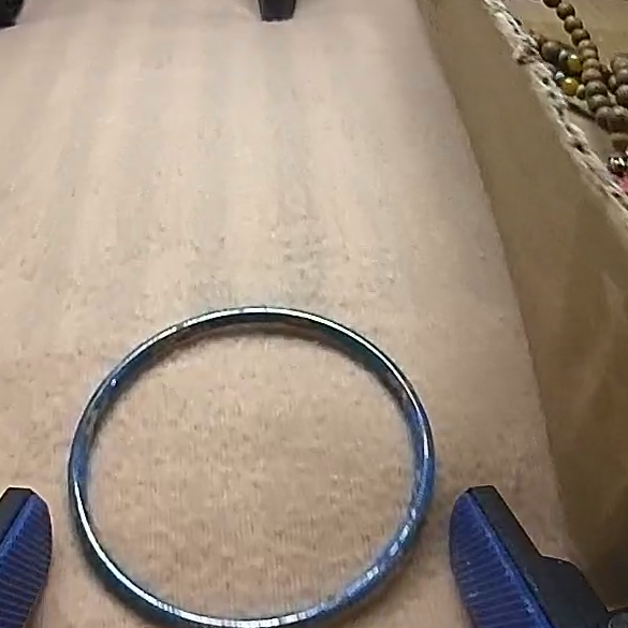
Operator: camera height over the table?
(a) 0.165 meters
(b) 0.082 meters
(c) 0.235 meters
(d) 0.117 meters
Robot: (d) 0.117 meters
